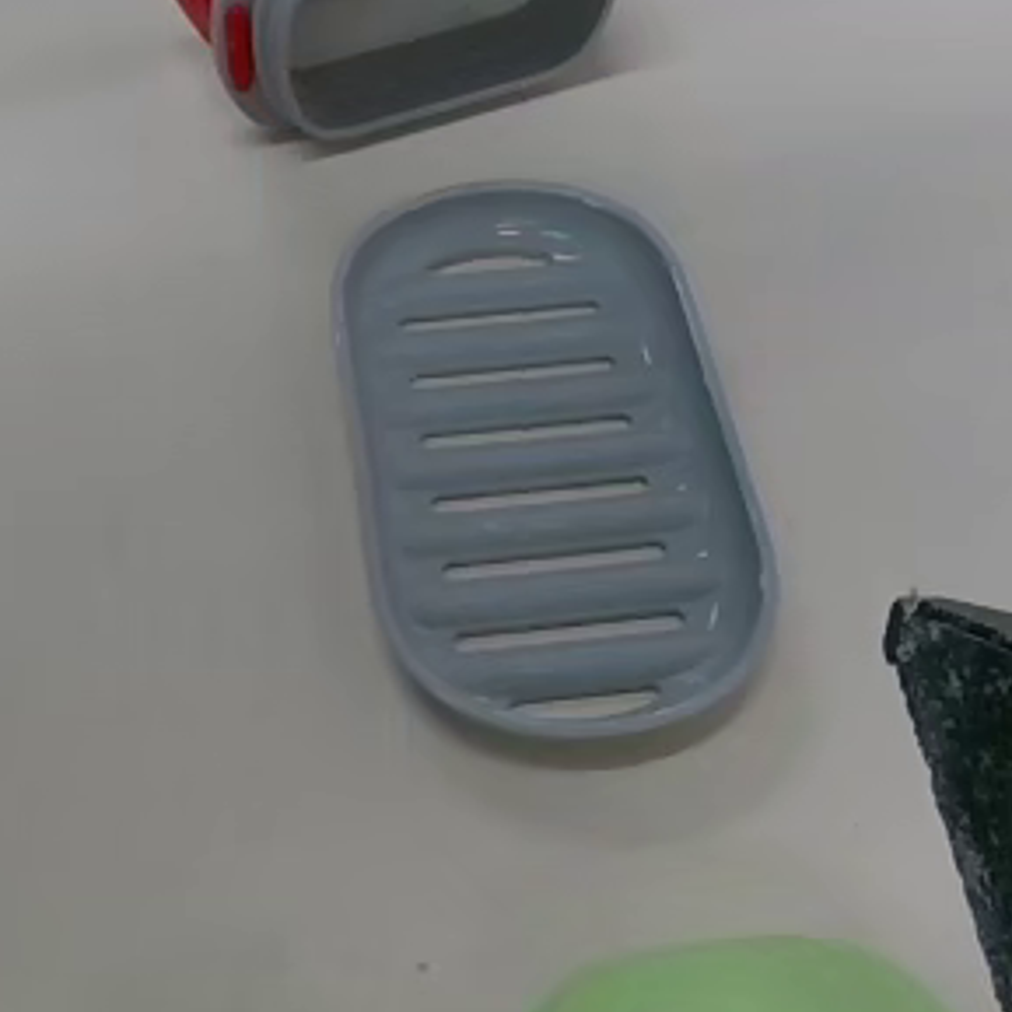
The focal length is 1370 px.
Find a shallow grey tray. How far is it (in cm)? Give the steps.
Position in the image: (558, 502)
Edge pixels: (361, 491), (731, 429)
Size in pixels = √((731 − 361)² + (491 − 429)²) = 375 px
Actual size ≈ 5.9 cm
Distance = focal length × actual size ÷ size in pixels = 1370 × 5.9 ÷ 375 = 21.6 cm
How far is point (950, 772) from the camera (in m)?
0.10
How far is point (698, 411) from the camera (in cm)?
21.9
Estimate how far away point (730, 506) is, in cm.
20.7
